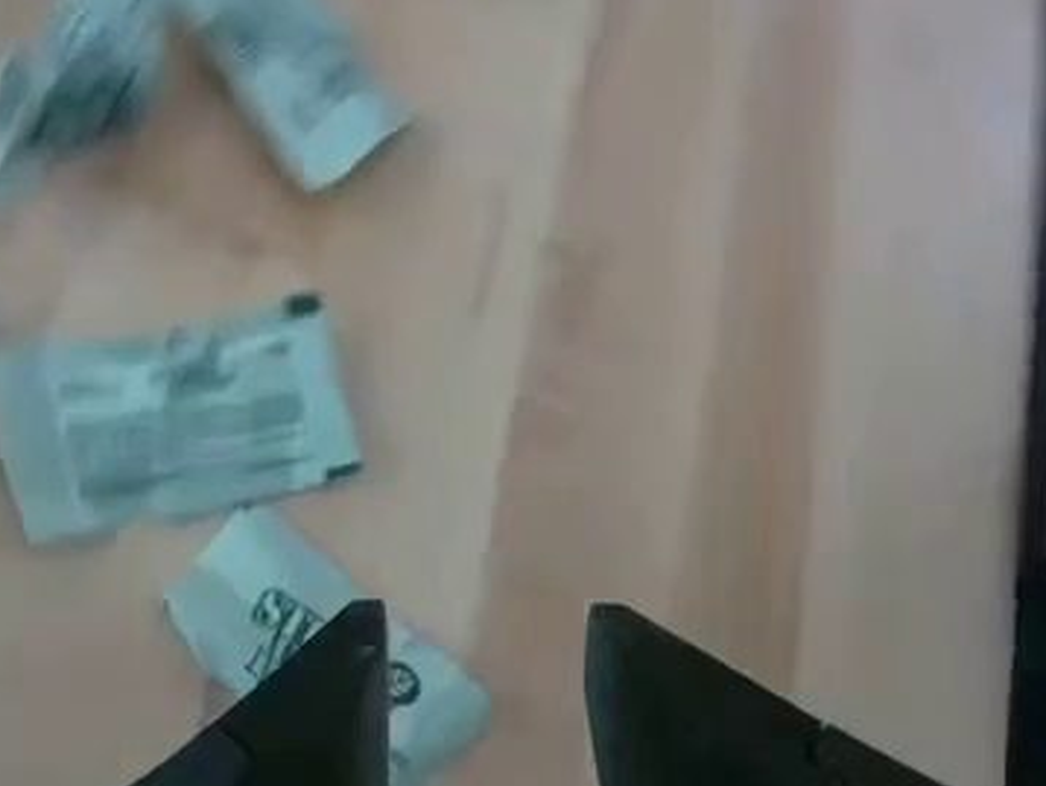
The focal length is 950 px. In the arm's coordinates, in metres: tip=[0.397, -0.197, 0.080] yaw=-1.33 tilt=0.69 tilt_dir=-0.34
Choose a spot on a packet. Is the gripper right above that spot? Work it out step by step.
Packet: pixel (264, 591)
Where the gripper would land: (310, 658)
Gap right in the picture ~ -0.010 m
Gap up in the picture ~ 0.012 m
Picture right, in the arm's axes = (cos(yaw), sin(yaw)) = (cos(-1.33), sin(-1.33)) = (0.238, -0.971)
Picture up, in the arm's axes = (-sin(yaw), cos(yaw)) = (0.971, 0.238)
Move = gap right * picture right + gap up * picture up = -0.010 * (0.238, -0.971) + 0.012 * (0.971, 0.238) = (0.009, 0.013) m
Goal = tip + move = (0.397, -0.197) + (0.009, 0.013) = (0.406, -0.184) m
Distance to move = sqrt(0.009**2 + 0.013**2) = 0.016 m
Lined up (within 0.02 m)? 0.016 < 0.02, so yes
